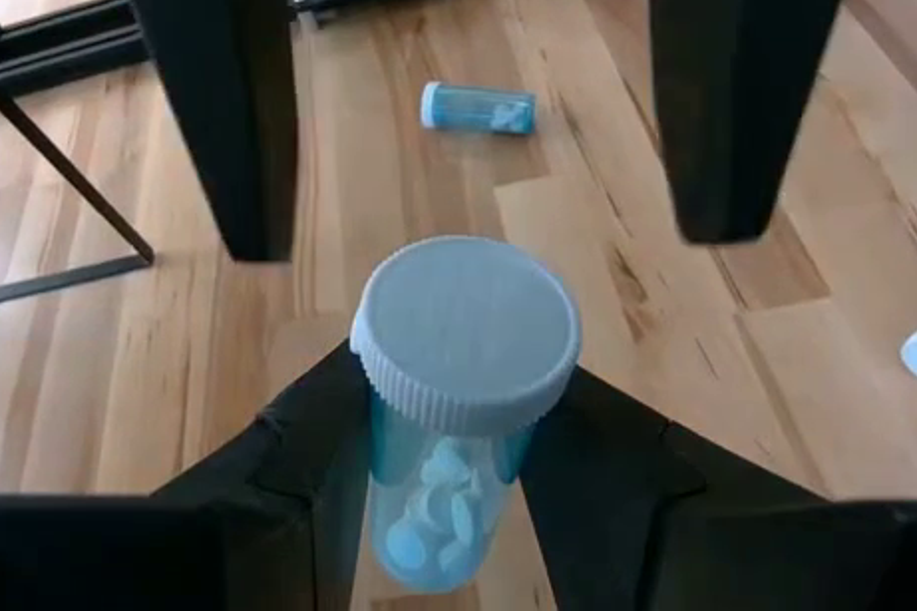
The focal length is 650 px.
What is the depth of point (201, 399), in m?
0.327
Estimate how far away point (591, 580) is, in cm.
7.5
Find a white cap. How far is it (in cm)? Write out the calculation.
Pixel: (464, 323)
Edge pixels: (362, 302), (572, 372)
Span in the image = √((572 - 362)² + (372 - 302)²) = 221 px
Real span ≈ 2.7 cm
Distance from the camera = focal length · real span / span in the image = 650 · 2.7 / 221 = 7.9 cm
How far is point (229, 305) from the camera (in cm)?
35.5
